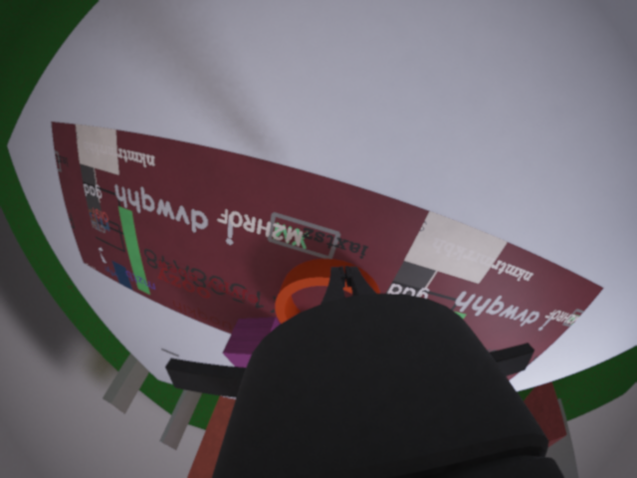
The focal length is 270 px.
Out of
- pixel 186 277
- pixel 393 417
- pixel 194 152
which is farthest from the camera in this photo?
pixel 186 277

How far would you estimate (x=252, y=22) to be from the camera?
128 millimetres

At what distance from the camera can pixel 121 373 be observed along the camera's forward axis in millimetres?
1404

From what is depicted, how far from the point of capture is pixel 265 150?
0.177 metres

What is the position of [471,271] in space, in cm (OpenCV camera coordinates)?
(13.1, 2.8, 20.1)

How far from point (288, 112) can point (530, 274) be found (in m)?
0.247

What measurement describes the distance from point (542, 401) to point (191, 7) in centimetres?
284.8

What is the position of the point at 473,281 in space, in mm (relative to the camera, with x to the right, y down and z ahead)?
(137, 37, 206)

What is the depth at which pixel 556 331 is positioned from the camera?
0.224 meters

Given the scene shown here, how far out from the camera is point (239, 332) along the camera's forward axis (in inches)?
10.53

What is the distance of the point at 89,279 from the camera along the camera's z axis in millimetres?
335

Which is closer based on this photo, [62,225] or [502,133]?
[502,133]

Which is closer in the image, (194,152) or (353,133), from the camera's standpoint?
(353,133)

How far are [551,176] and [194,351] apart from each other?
0.489 meters

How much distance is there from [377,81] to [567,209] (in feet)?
0.613

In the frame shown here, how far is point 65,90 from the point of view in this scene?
161 millimetres

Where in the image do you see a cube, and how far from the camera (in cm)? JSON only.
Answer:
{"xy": [247, 339], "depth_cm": 25.5}

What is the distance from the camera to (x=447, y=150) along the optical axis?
15.5cm
